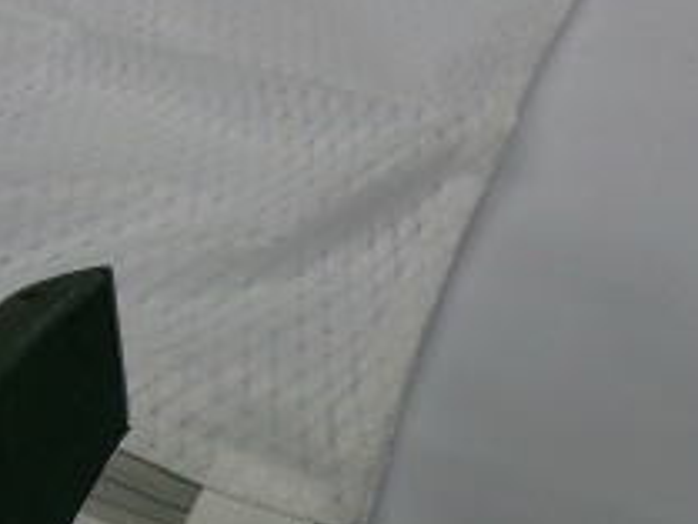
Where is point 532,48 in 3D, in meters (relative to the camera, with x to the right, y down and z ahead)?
(0.059, -0.069, 0.230)

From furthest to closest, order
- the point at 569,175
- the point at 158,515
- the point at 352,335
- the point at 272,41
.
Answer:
the point at 272,41
the point at 569,175
the point at 352,335
the point at 158,515

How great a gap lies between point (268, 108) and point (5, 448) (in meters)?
0.158

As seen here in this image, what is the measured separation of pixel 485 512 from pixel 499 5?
175 mm

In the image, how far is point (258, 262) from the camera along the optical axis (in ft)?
0.592

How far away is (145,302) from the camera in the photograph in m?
0.173

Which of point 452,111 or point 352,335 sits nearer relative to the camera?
point 352,335

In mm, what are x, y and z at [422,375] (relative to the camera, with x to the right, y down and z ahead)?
(16, 25, 161)

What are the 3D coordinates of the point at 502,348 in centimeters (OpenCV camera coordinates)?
(3.5, 2.0, 16.5)

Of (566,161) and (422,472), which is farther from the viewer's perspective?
(566,161)

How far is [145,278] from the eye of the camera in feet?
0.582

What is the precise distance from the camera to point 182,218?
0.622 feet

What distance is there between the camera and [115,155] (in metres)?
0.205

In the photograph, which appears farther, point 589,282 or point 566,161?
point 566,161

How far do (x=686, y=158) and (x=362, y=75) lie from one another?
98 millimetres

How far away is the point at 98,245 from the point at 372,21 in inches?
4.68

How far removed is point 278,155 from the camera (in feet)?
0.668

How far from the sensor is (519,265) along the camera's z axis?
180mm

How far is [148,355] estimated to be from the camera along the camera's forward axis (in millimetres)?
164

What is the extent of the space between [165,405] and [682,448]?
10.9 centimetres

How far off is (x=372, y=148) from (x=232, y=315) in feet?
0.208

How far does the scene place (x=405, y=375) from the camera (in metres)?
0.161

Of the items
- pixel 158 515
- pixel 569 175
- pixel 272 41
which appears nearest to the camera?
pixel 158 515
